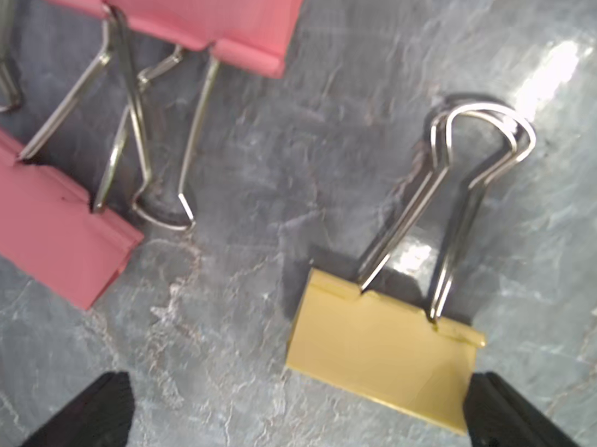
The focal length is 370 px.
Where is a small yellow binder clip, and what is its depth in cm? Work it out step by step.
Pixel: (381, 348)
Opposite edges: (374, 400), (444, 109)
Size in pixels = sqrt((444 - 374)**2 + (400 - 109)**2) = 299 px
Real size ~ 7.2 cm
Depth = focal length * real size / size in pixels = 370 * 7.2 / 299 = 8.9 cm
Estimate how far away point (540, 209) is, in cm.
9.0
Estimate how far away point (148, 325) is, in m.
0.134
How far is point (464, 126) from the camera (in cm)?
8.5
